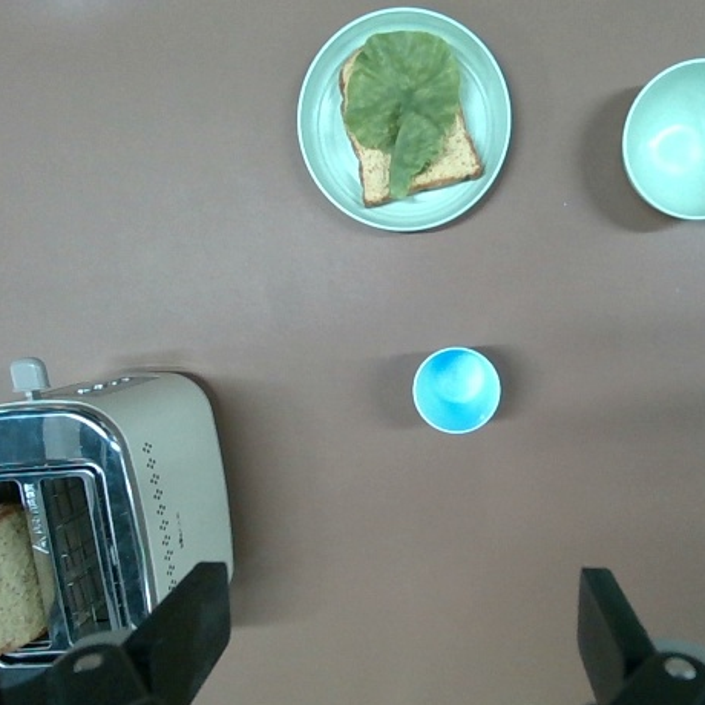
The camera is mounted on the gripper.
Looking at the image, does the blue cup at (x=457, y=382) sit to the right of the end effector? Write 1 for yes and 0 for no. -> 1
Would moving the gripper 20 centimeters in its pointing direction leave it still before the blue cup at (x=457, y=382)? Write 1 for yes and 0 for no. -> 1
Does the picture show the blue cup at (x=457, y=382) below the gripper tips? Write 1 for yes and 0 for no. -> 0.
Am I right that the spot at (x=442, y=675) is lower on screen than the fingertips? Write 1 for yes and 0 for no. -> 1.
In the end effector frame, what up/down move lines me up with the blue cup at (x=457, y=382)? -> Up 1.7 centimeters.
